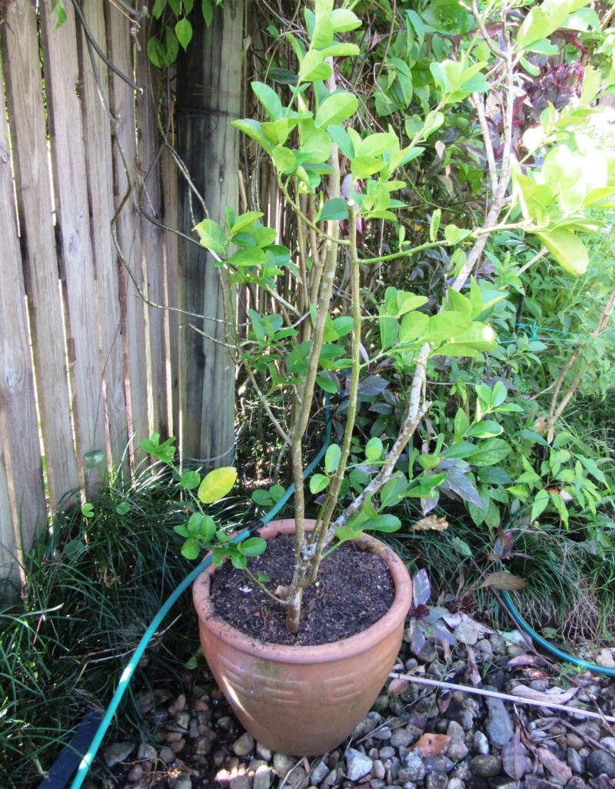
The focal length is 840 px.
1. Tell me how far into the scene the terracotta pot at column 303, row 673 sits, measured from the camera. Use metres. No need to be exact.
1.41 metres
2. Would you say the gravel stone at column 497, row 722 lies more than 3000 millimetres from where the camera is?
no
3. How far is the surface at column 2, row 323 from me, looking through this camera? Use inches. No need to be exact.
60 inches
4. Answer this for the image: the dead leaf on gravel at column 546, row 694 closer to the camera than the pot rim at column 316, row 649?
no
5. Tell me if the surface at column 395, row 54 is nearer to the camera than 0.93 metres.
no
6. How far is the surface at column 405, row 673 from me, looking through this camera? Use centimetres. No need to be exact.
180 centimetres
